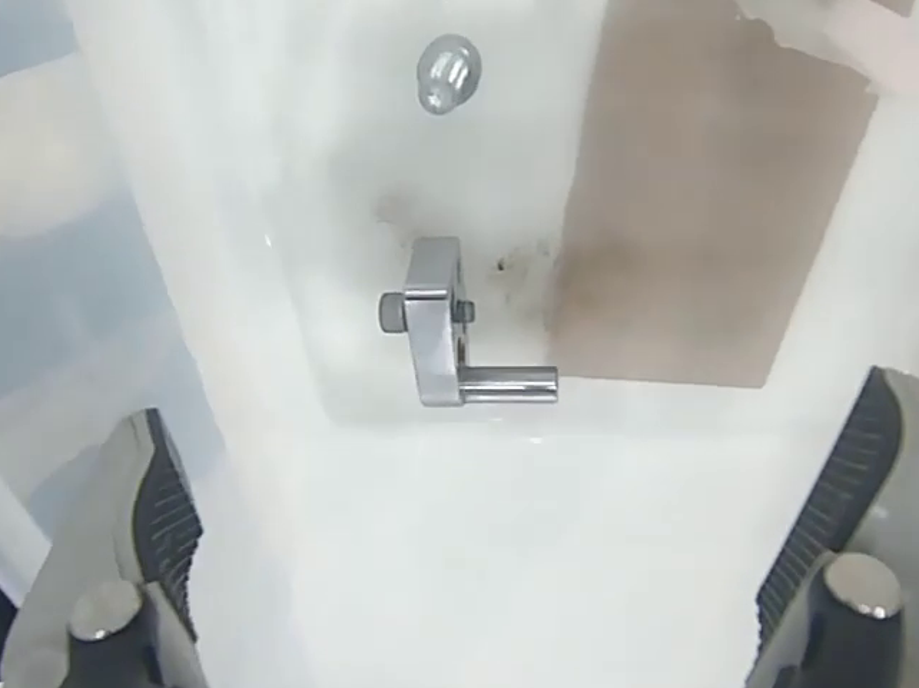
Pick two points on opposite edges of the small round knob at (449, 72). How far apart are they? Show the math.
True span ≈ 1.5 cm
Edge pixels: (449, 35), (449, 112)
Span in pixels = 112 − 35 = 77 px
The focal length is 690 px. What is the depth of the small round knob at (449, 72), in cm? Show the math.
Distance from the camera = focal length × true span ÷ span in pixels = 690 × 1.5 ÷ 77 = 13.4 cm
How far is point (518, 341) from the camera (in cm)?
18.5
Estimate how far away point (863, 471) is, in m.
0.092
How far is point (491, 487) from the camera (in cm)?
22.3
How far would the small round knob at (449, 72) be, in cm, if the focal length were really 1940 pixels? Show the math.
Distance from the camera = focal length × true span ÷ span in pixels = 1940 × 1.5 ÷ 77 = 37.8 cm
